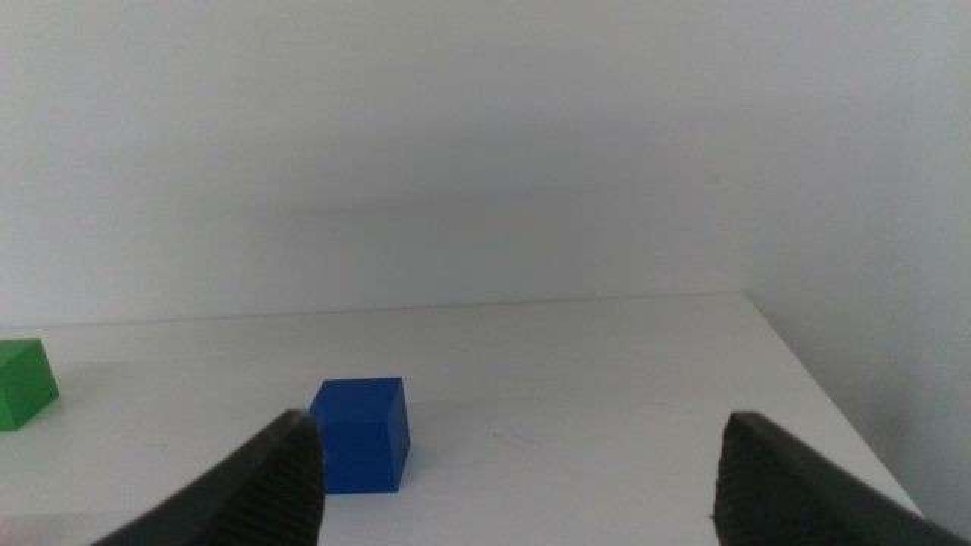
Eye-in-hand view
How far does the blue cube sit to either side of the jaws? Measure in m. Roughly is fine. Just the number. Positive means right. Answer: -0.08
